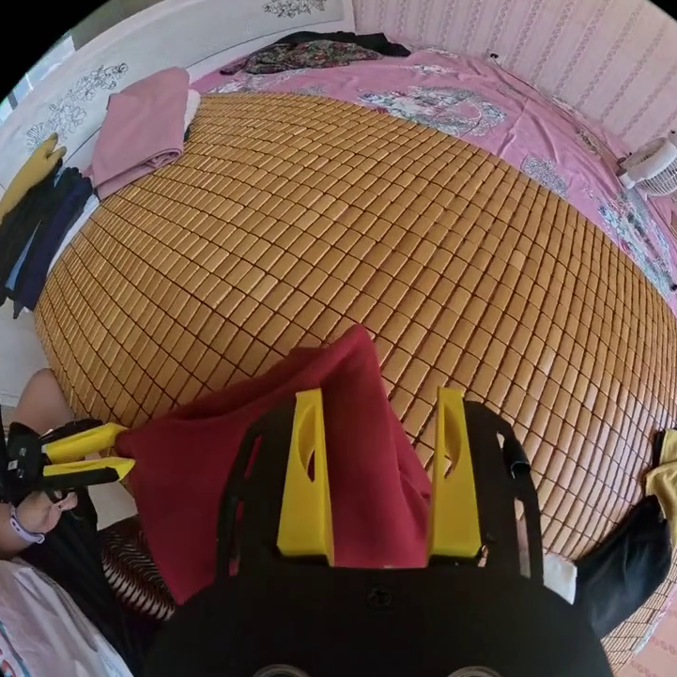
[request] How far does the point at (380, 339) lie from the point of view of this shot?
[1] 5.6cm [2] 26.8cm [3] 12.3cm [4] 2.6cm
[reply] 2
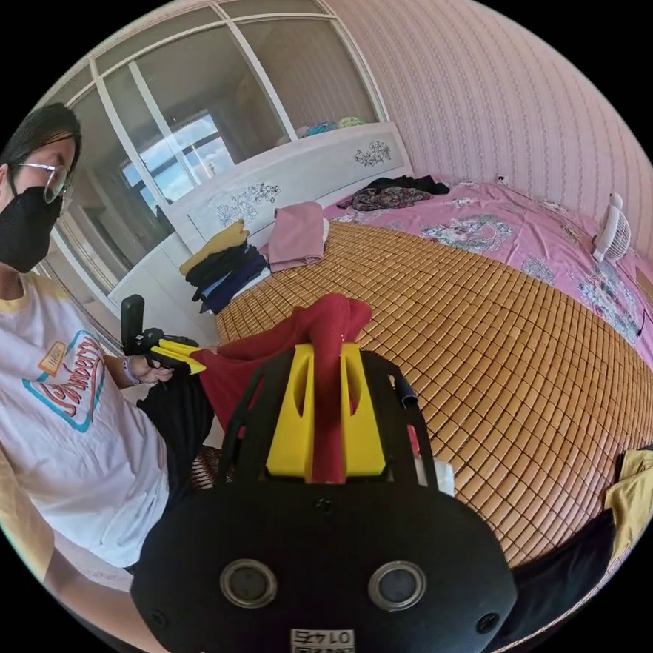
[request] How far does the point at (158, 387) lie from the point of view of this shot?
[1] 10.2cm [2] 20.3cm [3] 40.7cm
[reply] 3
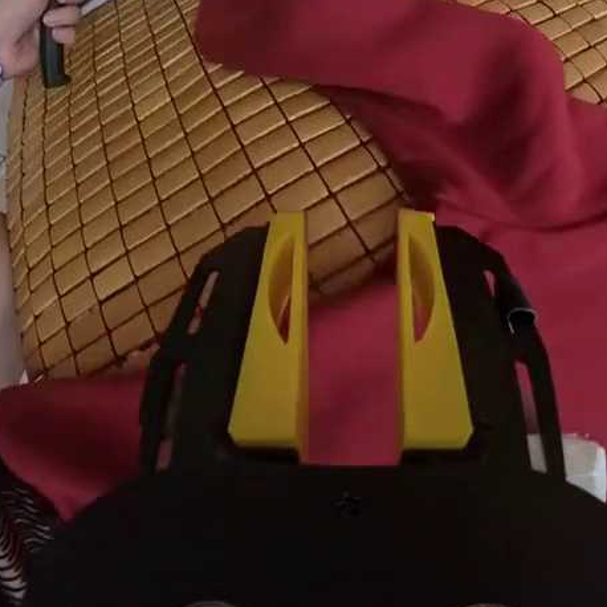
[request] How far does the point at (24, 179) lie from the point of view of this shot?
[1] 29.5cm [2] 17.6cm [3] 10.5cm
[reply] 1
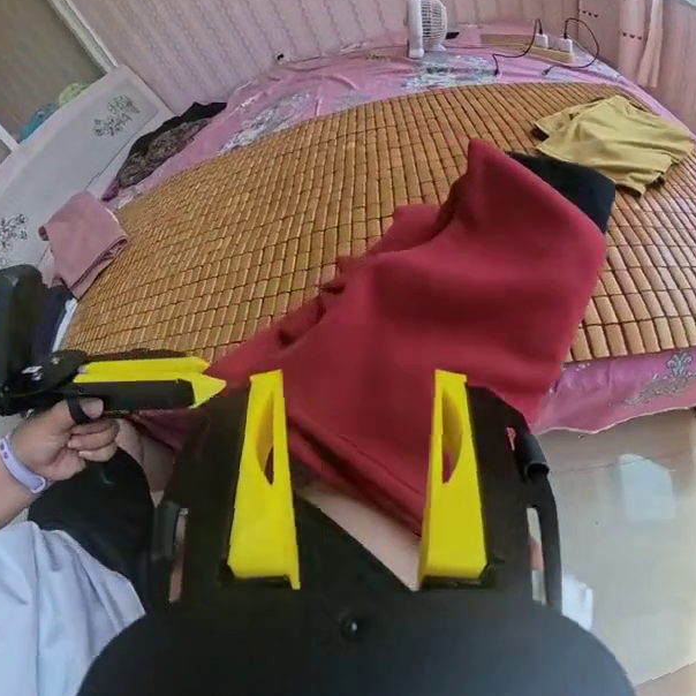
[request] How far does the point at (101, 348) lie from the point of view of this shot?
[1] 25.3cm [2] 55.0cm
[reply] 2
